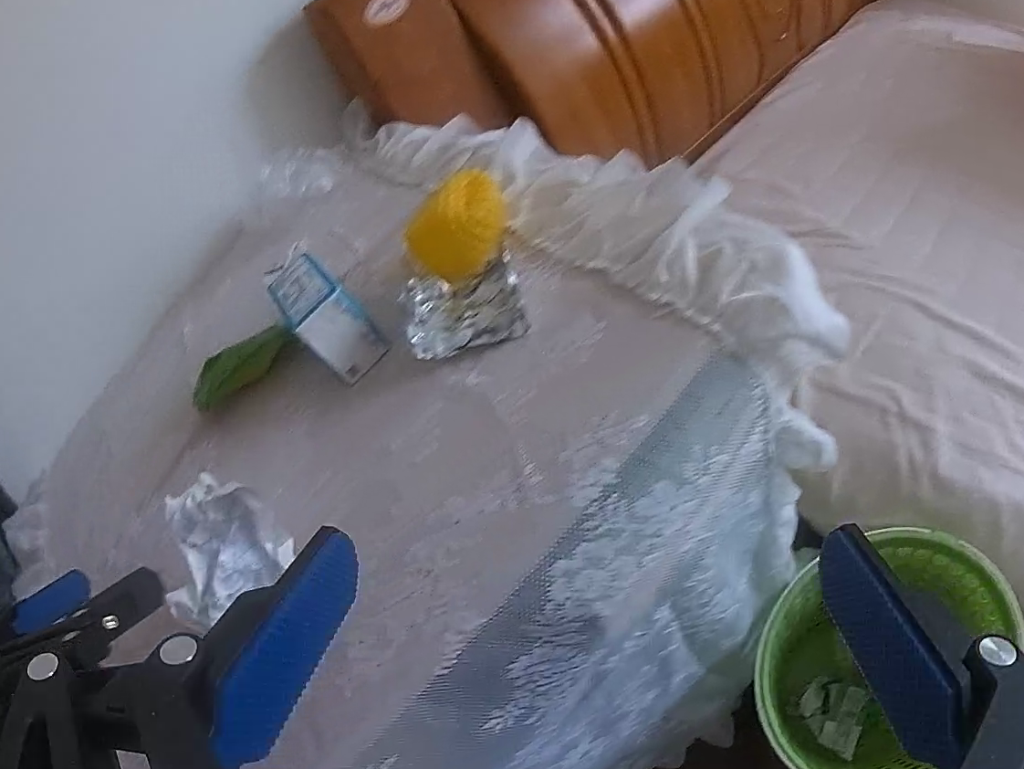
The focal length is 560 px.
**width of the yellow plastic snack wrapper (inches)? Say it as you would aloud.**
Three inches.

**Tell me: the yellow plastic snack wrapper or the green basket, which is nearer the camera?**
The yellow plastic snack wrapper.

